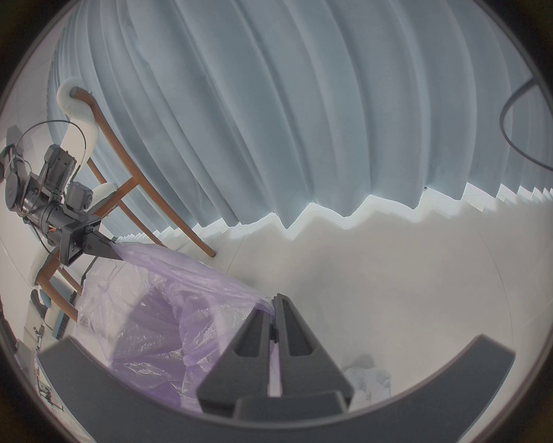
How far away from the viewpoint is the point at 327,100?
240mm

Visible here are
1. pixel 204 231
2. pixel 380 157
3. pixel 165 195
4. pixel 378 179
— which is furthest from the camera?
pixel 204 231

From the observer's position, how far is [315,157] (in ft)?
1.25

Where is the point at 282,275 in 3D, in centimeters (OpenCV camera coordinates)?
(1.6, 14.4, 39.6)

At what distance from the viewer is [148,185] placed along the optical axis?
0.35m

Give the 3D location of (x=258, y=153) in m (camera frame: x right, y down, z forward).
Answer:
(-0.043, -0.167, 0.342)

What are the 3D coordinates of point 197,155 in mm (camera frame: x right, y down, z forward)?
(-248, -210, 411)

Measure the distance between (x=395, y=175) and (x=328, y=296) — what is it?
1.189ft

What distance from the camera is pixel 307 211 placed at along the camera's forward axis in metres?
0.55

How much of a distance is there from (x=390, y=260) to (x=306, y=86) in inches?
17.31

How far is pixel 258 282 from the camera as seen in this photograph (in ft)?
1.33

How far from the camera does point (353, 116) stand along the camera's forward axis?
0.936 feet

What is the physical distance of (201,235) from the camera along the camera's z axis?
28.38 inches

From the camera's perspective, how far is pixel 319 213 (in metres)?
0.52

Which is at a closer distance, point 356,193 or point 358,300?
point 358,300

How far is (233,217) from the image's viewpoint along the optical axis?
0.57 m

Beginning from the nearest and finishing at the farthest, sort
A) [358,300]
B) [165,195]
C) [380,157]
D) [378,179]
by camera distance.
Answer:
[358,300], [380,157], [378,179], [165,195]

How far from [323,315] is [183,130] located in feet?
2.00

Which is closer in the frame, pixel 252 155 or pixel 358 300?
pixel 358 300

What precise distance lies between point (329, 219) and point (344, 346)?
0.36 meters

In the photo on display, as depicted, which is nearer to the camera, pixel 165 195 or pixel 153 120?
pixel 153 120

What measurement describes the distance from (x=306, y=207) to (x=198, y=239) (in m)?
0.42

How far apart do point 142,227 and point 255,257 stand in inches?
22.90
